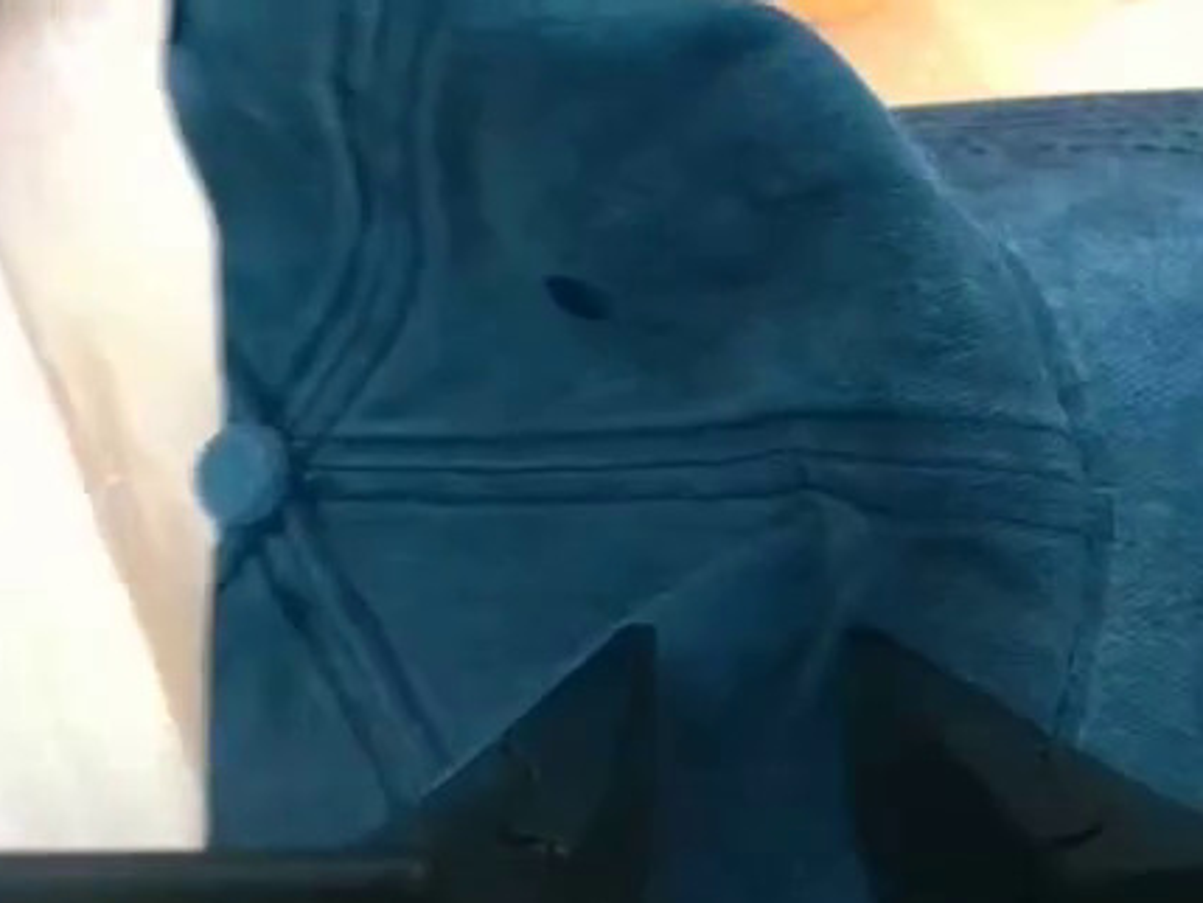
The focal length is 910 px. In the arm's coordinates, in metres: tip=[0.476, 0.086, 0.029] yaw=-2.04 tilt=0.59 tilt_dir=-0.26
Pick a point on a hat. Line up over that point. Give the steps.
Hat: at (1058, 388)
Going straight down, the gripper lands at: (759, 664)
Gap right in the picture ~ 0.038 m
Gap up in the picture ~ 0.033 m
Picture right, in the arm's axes = (cos(yaw), sin(yaw)) = (cos(-2.04), sin(-2.04)) = (-0.452, -0.892)
Picture up, in the arm's axes = (-sin(yaw), cos(yaw)) = (0.892, -0.452)
Move = gap right * picture right + gap up * picture up = 0.038 * (-0.452, -0.892) + 0.033 * (0.892, -0.452) = (0.012, -0.049) m
Goal = tip + move = (0.476, 0.086) + (0.012, -0.049) = (0.488, 0.037) m
Length of the move = sqrt(0.012**2 + (-0.049)**2) = 0.050 m
Lined up before the move (within 0.02 m)? 0.050 >= 0.02, so no
